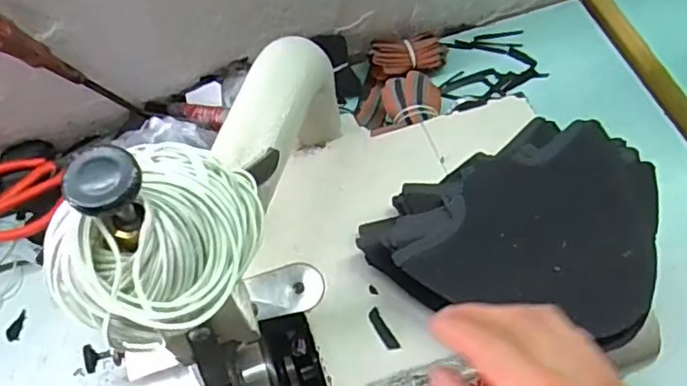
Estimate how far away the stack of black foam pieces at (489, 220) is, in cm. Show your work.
Edge pixels: (358, 229), (657, 229)
Real span ~ 20.8 cm
Span in pixels = 657 - 358 = 299 px
Focal length ~ 580 px
Depth = focal length * real span / span in pixels = 580 * 20.8 / 299 = 40.3 cm
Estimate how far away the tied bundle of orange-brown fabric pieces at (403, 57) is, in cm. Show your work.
Edge pixels: (370, 61), (447, 50)
Real span ~ 8.6 cm
Span in pixels = sqrt((447 - 370)**2 + (61 - 50)**2) = 78 px
Depth = focal length * real span / span in pixels = 580 * 8.6 / 78 = 63.9 cm
